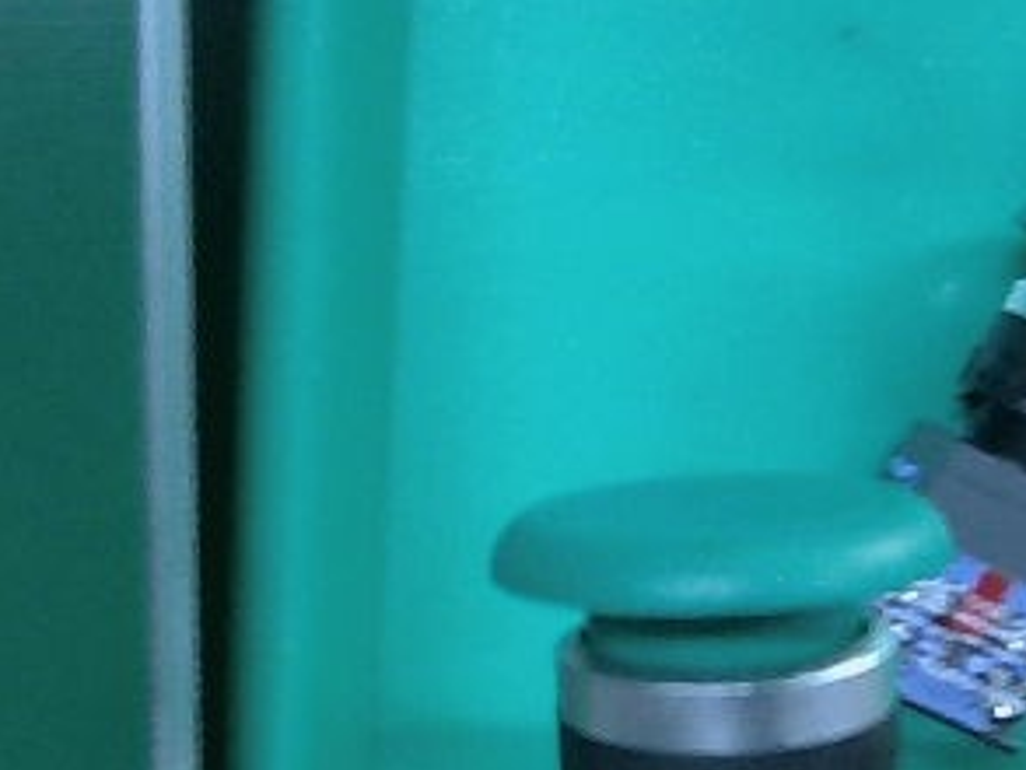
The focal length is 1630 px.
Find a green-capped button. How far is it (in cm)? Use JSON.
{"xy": [730, 575], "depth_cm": 13.6}
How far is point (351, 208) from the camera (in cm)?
25.1
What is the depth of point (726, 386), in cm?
26.3
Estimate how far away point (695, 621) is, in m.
0.140
